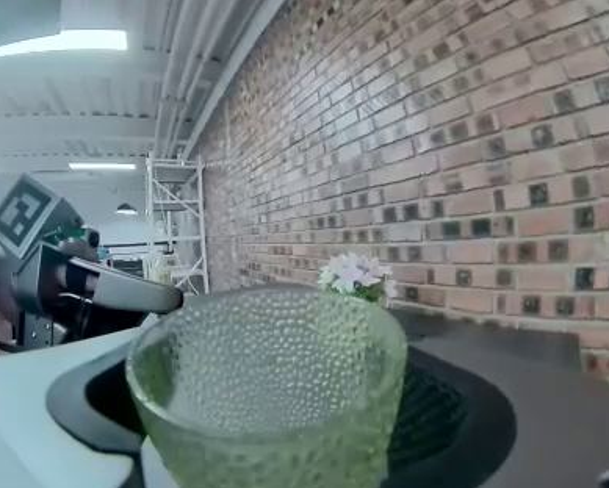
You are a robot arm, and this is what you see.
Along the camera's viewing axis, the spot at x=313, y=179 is 98.0 cm out.
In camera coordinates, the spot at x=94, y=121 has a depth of 234.7 cm.
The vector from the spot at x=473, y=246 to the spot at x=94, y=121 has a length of 429.4 cm.
